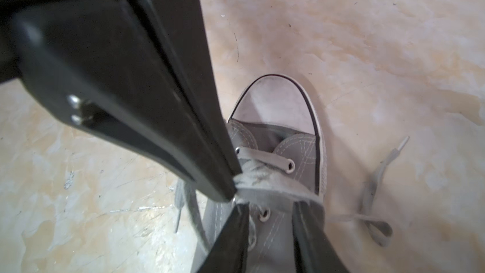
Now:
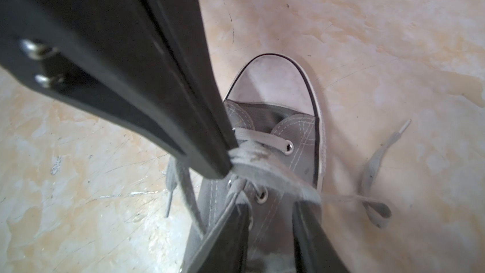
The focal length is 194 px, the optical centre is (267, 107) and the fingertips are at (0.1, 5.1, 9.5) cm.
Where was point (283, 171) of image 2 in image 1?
[284, 189]
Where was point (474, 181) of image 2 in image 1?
[472, 199]
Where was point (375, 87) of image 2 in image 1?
[374, 105]
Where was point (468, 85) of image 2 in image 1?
[466, 103]
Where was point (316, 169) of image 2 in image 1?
[317, 186]
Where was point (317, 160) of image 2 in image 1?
[317, 177]
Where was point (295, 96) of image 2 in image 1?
[296, 116]
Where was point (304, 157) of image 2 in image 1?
[305, 175]
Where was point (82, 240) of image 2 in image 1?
[92, 254]
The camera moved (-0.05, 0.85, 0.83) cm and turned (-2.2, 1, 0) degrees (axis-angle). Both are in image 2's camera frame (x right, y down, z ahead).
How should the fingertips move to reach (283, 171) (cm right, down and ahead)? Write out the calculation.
In image 1: (284, 189)
Lens distortion: small, but non-square pixels can throw off triangulation
Estimated depth: about 8.7 cm
Right of the camera: about 0.7 cm
Down from the camera: about 2.7 cm
From the fingertips = (right, down, depth) - fingertips = (0.7, 2.7, 8.7) - (0.1, 5.1, 9.5) = (0.6, -2.4, -0.8) cm
Would the fingertips close on that exact spot? no
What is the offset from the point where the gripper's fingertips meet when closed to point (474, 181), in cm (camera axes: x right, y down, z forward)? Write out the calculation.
In image 1: (472, 199)
Lens distortion: small
Corrected for the turn = (472, 199) rotated by (2.2, -1, 0) degrees = (462, 189)
Shift in x = 462 - 474 = -12 px
Pixels from centre = 462 - 267 = 195 px
Depth = (focal length * move right - pixels from centre * move ahead) / shift = (194 * (-0.05) - 195 * 0.83) / (-12) = (-9.7 - 161.85) / (-12) = -171.55 / (-12) = 14.3 cm
Right of the camera: about 15.3 cm
Down from the camera: about 5.1 cm
From the fingertips = (right, down, depth) - fingertips = (15.3, 5.1, 14.3) - (0.1, 5.1, 9.5) = (15.2, 0.0, 4.8) cm
Would the fingertips close on that exact spot? no
